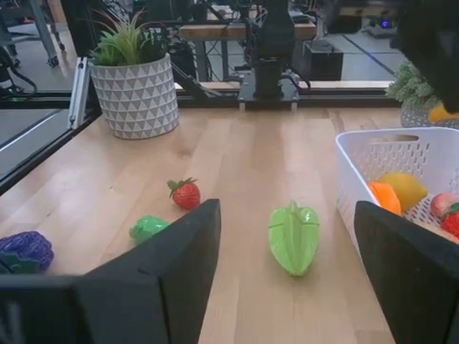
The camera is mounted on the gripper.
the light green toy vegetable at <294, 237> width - 5 cm
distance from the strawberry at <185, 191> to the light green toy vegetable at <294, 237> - 15 cm
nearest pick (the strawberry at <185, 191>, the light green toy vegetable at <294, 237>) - the light green toy vegetable
